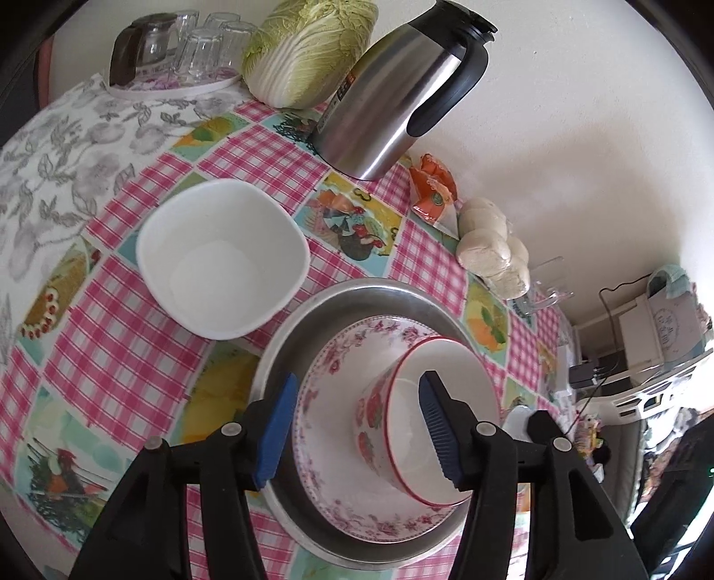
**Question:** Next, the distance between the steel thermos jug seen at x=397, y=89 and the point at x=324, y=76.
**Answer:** About 110 millimeters.

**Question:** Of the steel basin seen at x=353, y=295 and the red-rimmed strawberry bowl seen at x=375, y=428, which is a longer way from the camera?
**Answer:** The steel basin lies farther out.

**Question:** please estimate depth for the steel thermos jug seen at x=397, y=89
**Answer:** Looks like 229 millimeters.

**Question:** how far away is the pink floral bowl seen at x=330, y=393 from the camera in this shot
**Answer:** The camera is 191 millimeters from the pink floral bowl seen at x=330, y=393.

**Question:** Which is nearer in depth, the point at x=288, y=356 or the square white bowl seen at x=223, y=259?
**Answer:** The point at x=288, y=356 is closer.

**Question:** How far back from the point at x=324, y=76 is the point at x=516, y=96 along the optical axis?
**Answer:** 42 millimeters more distance.

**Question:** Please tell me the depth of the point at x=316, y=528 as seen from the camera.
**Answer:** Roughly 124 millimeters from the viewpoint.

